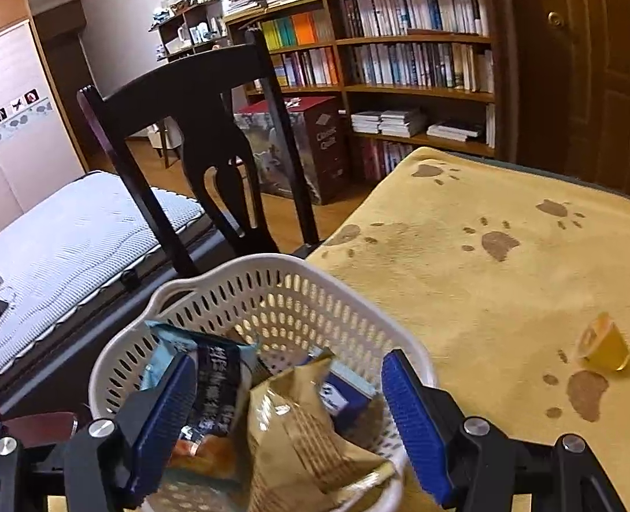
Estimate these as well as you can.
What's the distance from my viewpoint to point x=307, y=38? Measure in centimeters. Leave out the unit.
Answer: 172.7
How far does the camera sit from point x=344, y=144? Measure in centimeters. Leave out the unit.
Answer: 188.8
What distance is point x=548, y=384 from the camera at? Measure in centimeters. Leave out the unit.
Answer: 20.6
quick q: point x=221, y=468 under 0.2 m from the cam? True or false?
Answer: true
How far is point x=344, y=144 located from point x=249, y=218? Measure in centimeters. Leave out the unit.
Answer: 127.2
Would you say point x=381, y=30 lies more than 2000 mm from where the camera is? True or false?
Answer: false
